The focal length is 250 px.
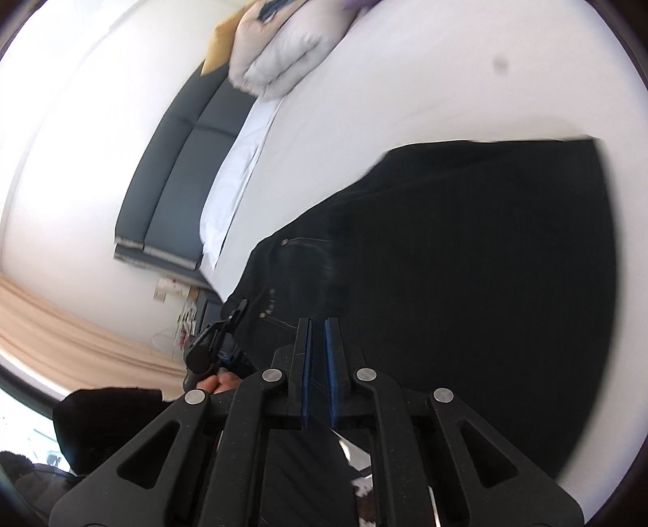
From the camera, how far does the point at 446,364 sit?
13.5 cm

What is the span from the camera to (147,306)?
1335 millimetres

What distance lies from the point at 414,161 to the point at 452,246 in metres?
0.090

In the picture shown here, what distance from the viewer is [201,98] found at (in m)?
1.351

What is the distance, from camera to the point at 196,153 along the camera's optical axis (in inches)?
54.30

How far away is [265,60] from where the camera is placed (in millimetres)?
811

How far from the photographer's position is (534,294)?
3.97 inches

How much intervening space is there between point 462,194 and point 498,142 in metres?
0.053

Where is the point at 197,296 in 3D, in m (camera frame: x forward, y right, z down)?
(1.462, -0.778, 0.205)

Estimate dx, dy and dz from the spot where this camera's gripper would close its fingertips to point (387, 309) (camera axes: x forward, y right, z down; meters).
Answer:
(0.058, 0.050, -0.002)

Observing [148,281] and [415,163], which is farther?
[148,281]

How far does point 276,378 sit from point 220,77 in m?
2.042

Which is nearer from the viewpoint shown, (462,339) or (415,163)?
(462,339)

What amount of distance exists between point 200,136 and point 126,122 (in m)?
0.652

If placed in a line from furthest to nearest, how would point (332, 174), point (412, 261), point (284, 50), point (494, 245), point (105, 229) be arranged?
1. point (105, 229)
2. point (284, 50)
3. point (332, 174)
4. point (412, 261)
5. point (494, 245)

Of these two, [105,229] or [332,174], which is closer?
[332,174]

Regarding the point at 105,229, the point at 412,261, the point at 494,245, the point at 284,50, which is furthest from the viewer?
the point at 105,229

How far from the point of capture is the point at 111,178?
1.197 m

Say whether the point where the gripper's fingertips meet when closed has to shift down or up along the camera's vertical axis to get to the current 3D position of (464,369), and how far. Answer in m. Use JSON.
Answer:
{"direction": "down", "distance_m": 0.027}

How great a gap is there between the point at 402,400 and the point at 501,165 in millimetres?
158

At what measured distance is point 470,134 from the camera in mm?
166

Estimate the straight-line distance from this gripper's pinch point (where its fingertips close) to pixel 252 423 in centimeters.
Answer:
7.6

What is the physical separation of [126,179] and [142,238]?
0.471 metres

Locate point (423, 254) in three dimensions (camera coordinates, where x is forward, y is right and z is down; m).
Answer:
(0.172, 0.075, -0.007)

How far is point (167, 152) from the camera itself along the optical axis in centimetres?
129.2

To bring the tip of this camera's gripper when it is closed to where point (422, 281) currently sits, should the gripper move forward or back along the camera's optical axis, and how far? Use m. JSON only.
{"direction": "forward", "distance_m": 0.039}

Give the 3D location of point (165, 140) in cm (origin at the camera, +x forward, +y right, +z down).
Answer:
(127.8, -102.0, -81.3)
